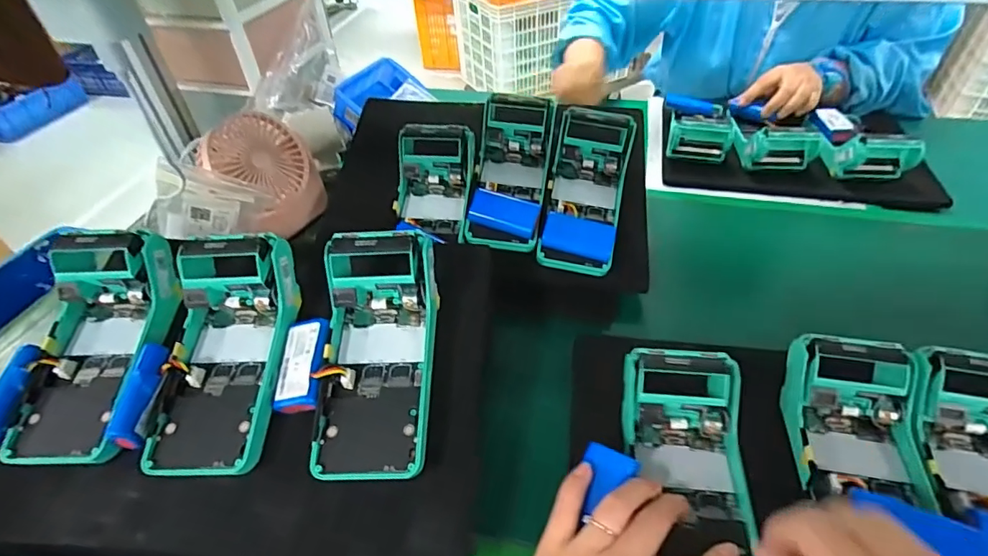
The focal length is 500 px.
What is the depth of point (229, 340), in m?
0.337
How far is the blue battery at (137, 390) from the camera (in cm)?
34.7
